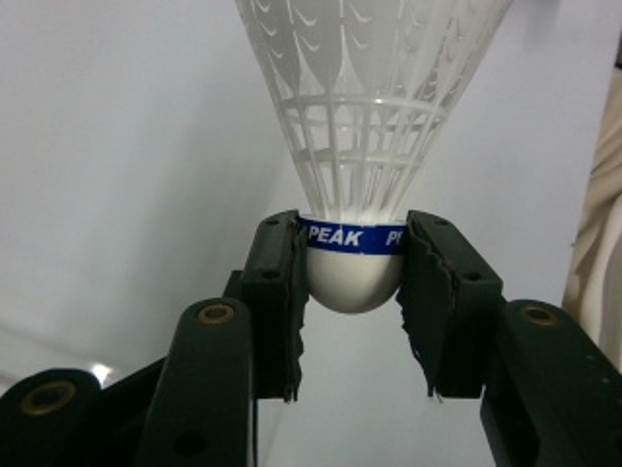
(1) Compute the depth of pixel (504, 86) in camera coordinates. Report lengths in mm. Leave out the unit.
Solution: 281
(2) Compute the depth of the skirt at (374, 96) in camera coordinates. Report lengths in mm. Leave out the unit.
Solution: 80
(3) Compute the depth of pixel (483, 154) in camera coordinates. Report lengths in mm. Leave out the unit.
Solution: 273
